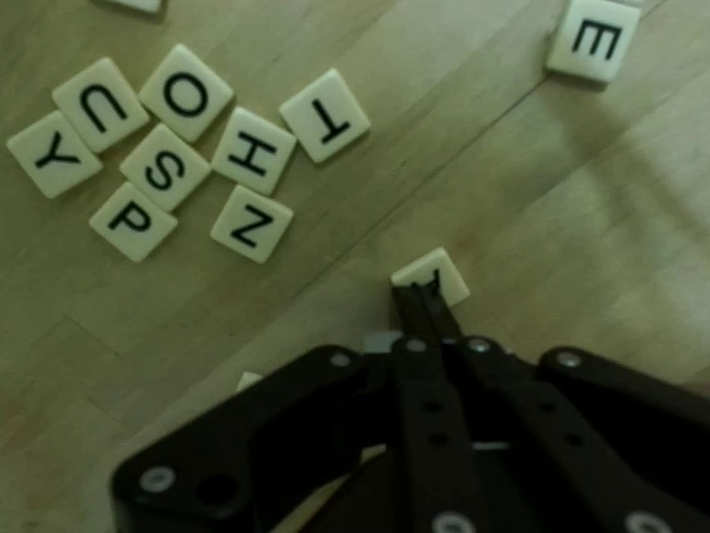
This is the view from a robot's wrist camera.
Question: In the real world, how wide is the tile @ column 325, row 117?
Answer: I'd estimate 18 millimetres.

